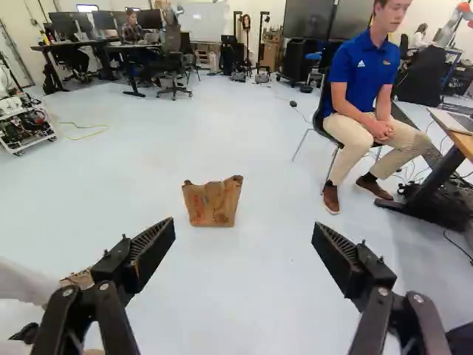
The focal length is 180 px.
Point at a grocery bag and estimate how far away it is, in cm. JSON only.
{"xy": [213, 203], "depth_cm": 103.8}
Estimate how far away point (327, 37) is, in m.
3.250
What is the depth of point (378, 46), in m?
1.004
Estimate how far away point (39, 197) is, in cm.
124.3
